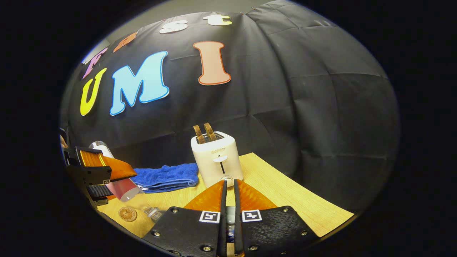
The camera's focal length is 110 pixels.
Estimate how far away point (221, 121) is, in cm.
54.7
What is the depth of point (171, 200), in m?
0.264
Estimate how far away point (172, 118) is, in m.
0.456
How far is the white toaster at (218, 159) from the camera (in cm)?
31.2
